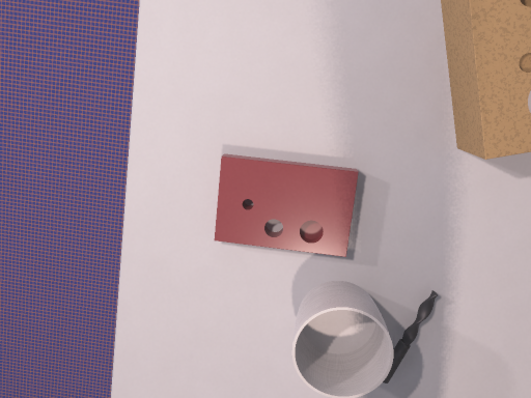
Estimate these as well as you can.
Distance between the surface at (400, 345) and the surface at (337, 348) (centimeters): 6.5
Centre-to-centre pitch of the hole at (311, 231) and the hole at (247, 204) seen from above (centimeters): 6.7
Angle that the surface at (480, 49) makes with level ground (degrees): 2
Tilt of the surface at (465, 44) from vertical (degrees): 0
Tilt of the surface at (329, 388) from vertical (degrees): 1
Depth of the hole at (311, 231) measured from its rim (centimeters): 1.4
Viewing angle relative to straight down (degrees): 13
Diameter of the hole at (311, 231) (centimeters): 2.3
